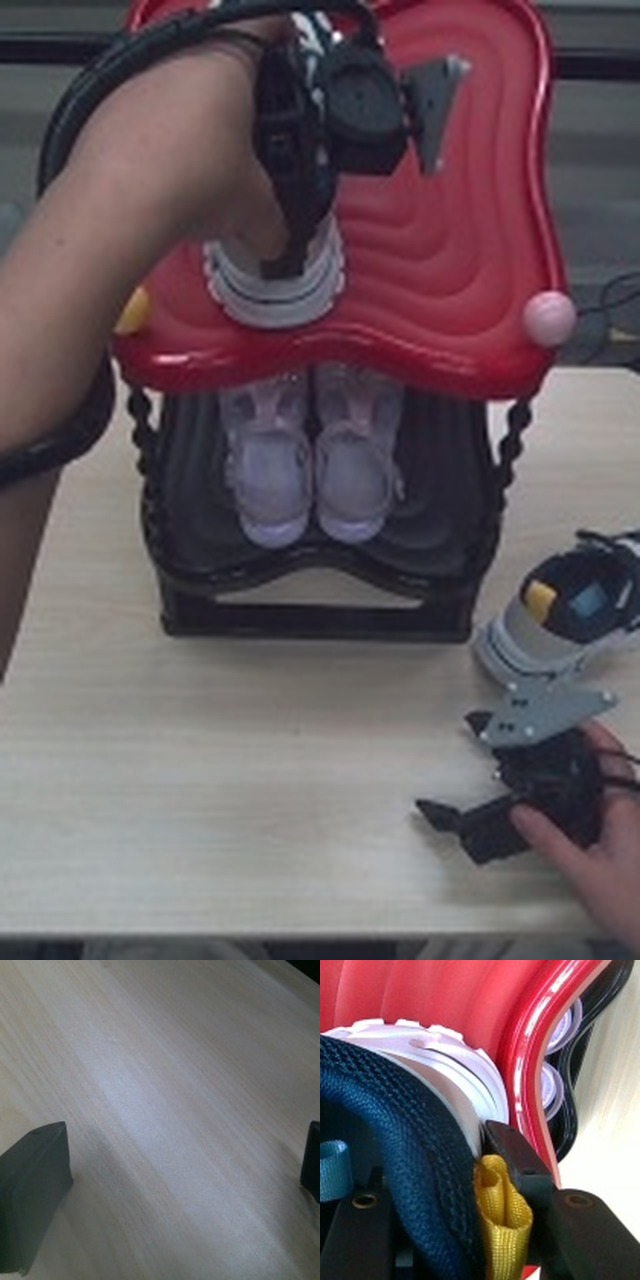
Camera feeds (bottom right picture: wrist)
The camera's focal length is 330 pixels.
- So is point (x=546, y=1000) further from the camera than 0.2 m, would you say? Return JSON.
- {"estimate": false}
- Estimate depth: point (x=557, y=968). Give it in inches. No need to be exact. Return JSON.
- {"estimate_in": 6}
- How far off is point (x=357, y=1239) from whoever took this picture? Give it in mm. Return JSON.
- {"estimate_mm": 59}
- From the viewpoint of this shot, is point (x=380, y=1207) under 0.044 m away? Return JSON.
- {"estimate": false}
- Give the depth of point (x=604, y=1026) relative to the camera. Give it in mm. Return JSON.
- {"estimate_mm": 428}
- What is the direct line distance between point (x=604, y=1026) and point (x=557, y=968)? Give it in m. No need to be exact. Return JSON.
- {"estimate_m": 0.31}
